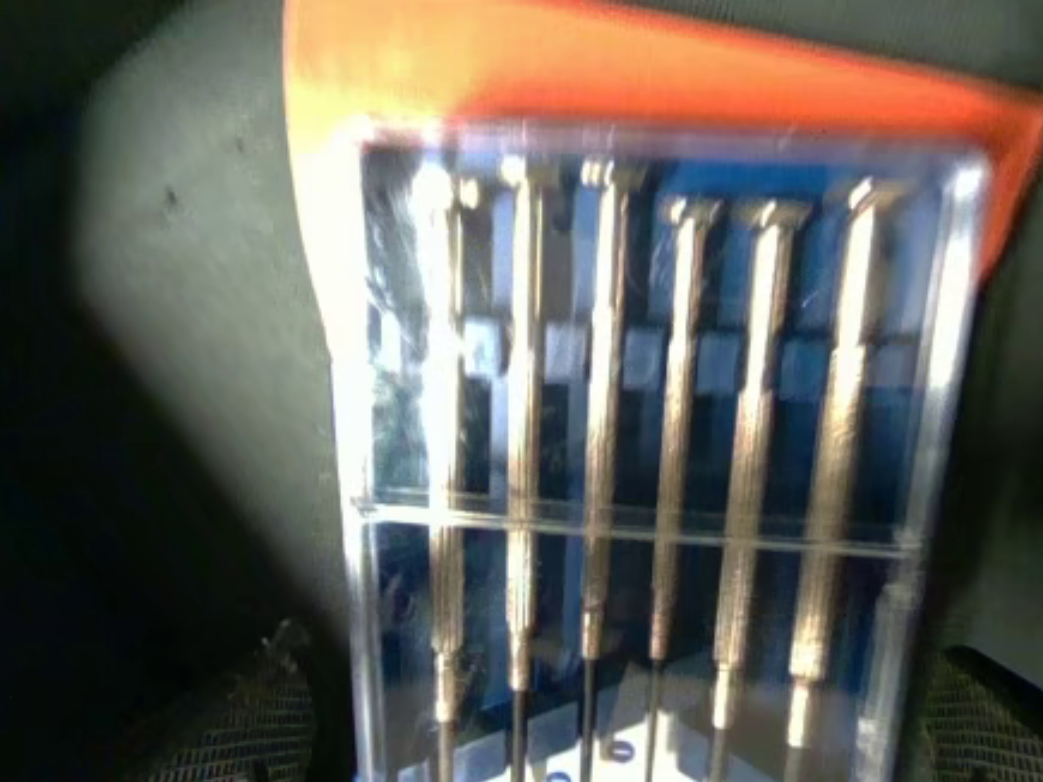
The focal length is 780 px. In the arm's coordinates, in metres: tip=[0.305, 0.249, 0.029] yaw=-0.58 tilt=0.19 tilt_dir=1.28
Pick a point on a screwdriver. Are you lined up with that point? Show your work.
Screwdriver: pixel (691, 214)
Spot straight below the gripper: (616, 650)
Offset right in the image: about 0.009 m
Offset up in the image: about 0.059 m
Image right, in the arm's axes = (cos(yaw), sin(yaw)) = (cos(-0.58), sin(-0.58)) = (0.836, -0.548)
Image up, in the arm's axes = (-sin(yaw), cos(yaw)) = (0.548, 0.836)
Move = offset right * image right + offset up * image up = 0.009 * (0.836, -0.548) + 0.059 * (0.548, 0.836) = (0.040, 0.044) m
Goal = tip + move = (0.305, 0.249) + (0.040, 0.044) = (0.345, 0.293) m
Length of the move = sqrt(0.040^2 + 0.044^2) = 0.059 m
Lined up (within 0.02 m)? 0.059 >= 0.02, so no
